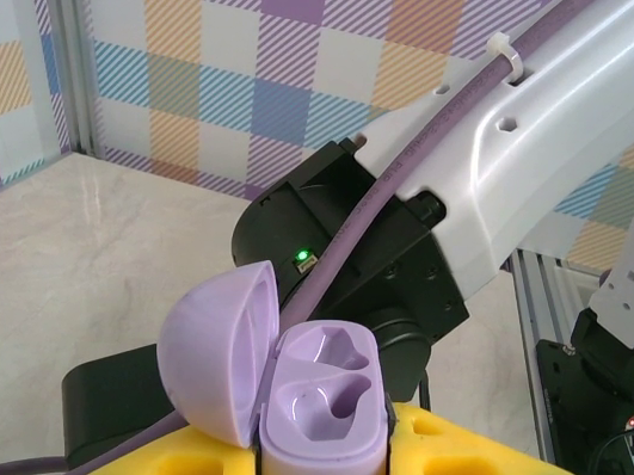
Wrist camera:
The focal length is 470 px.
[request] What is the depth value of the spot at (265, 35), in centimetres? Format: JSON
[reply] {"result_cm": 67.4}
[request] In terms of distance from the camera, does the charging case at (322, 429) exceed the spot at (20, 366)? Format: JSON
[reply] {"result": false}
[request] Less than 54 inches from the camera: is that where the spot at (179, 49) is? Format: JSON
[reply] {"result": true}
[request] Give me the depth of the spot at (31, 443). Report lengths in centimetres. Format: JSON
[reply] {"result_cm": 35.9}
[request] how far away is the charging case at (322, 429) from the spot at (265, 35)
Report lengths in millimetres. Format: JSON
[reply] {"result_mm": 682}
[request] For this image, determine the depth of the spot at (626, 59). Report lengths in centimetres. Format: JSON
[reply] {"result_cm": 15.0}
